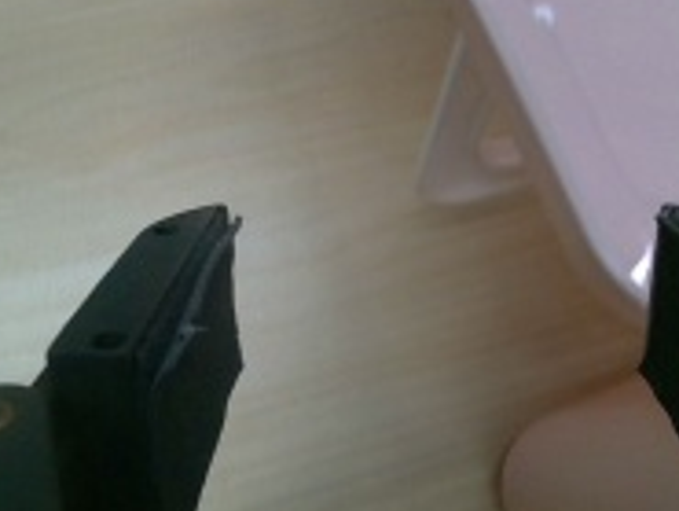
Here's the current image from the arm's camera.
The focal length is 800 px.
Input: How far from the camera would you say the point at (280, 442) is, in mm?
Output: 235 millimetres
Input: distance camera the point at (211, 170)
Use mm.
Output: 247 millimetres
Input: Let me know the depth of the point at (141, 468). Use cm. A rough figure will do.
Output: 7 centimetres
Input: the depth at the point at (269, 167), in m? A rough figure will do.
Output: 0.25 metres
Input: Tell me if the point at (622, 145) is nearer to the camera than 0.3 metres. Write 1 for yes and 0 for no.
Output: 1
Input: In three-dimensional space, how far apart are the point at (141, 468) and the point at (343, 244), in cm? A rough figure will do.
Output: 18 centimetres
